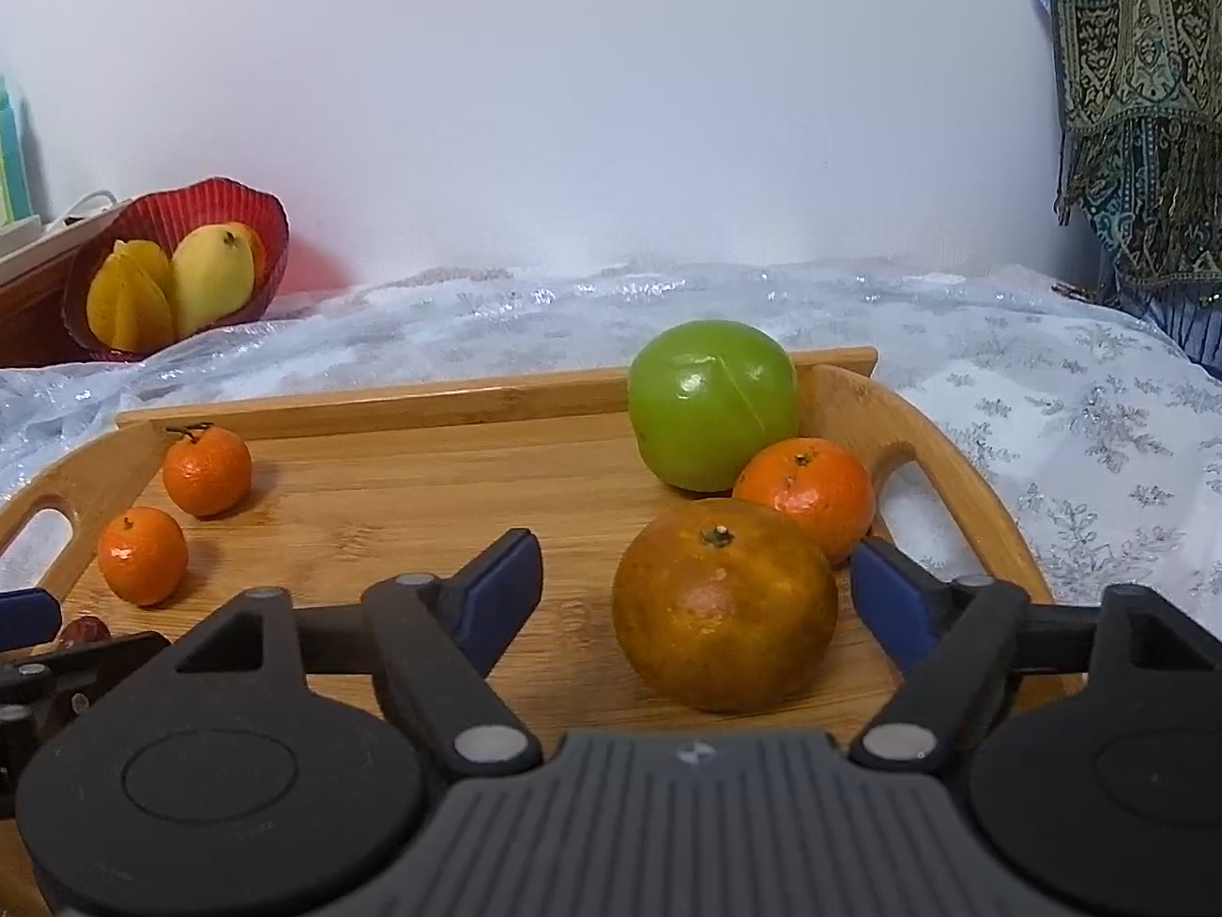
Measured side to side, is the large dull orange at pixel (725,599) larger than 4 cm?
Answer:
Yes
the depth at the green apple at pixel (709,388)? No need to be exact.
Answer:
22 cm
Of the large dull orange at pixel (725,599) and the tray at pixel (370,485), which has the smaller depth?
Answer:
The large dull orange
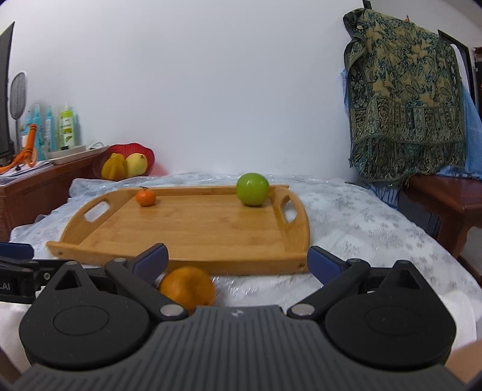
Measured side to side, is the green fruit at pixel (251,186) larger than 3.2 cm?
Answer:
Yes
the depth at the green fruit at pixel (251,186)? No need to be exact.
Answer:
38 cm
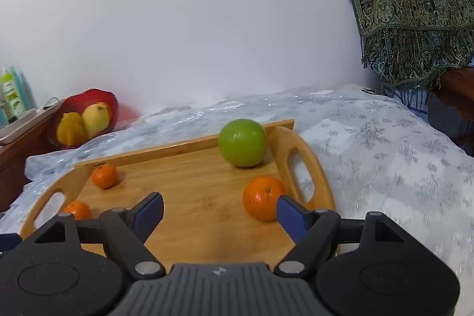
Measured side to side, is the green apple at pixel (242,139) larger than 10 cm?
Answer:
No
the depth at the large orange at pixel (261,194)? No need to be exact.
Answer:
21 cm
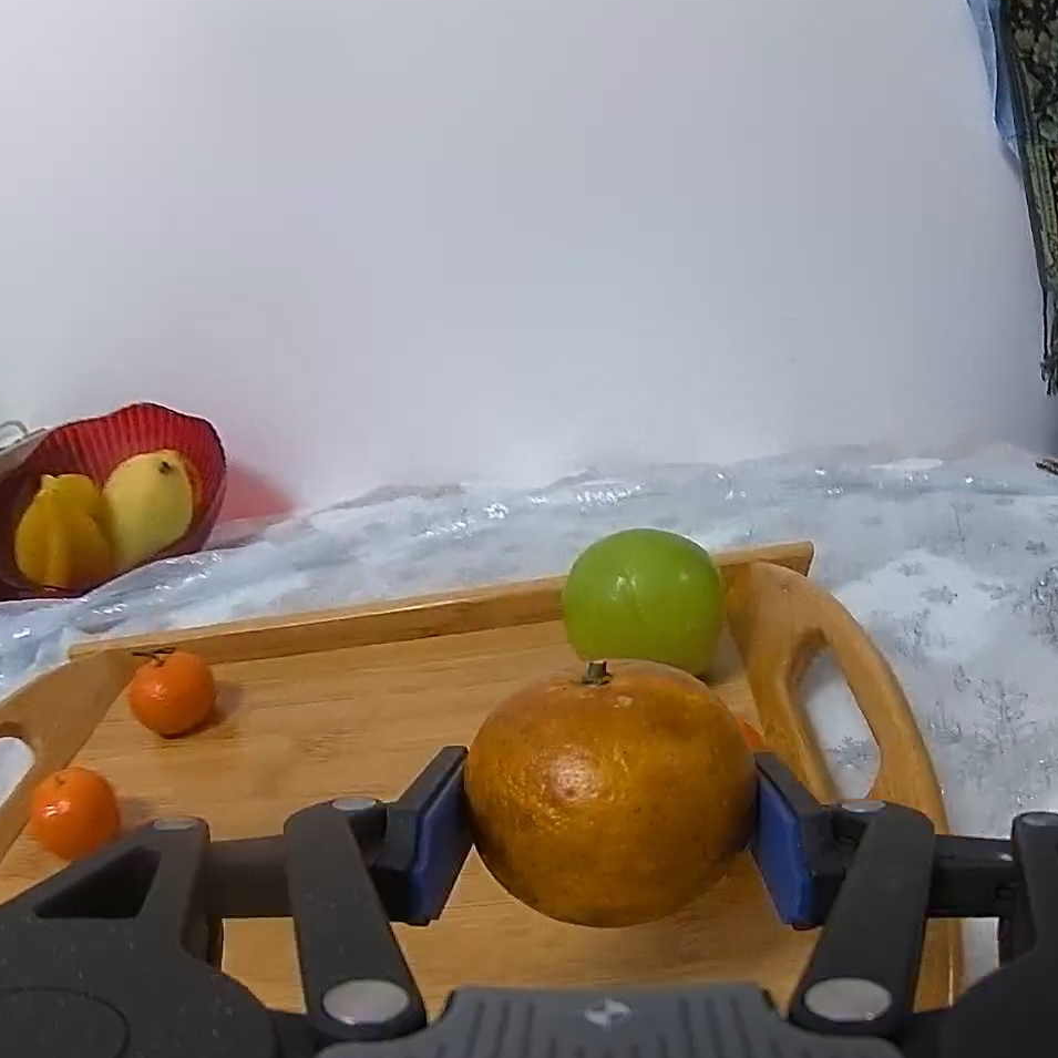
the depth at the large dull orange at pixel (610,781)? No need to be exact.
Answer:
11 cm
